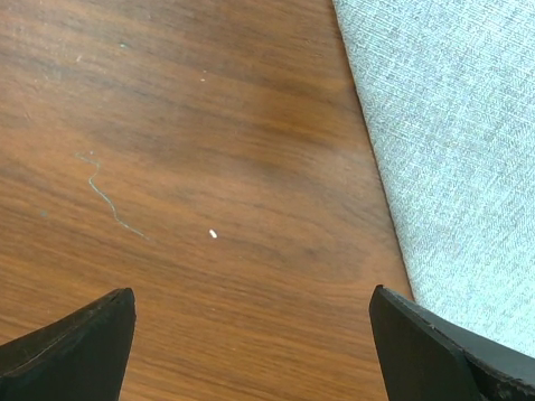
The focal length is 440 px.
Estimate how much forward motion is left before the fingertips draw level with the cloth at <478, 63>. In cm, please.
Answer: 9.1 cm in the pointing direction.
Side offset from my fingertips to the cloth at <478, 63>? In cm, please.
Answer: Best guess: 9.4 cm right.
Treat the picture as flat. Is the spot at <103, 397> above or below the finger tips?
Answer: In the picture, the spot at <103, 397> is below the finger tips.
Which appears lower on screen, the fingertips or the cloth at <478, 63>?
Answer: In the photo, the fingertips appear lower than the cloth at <478, 63>.
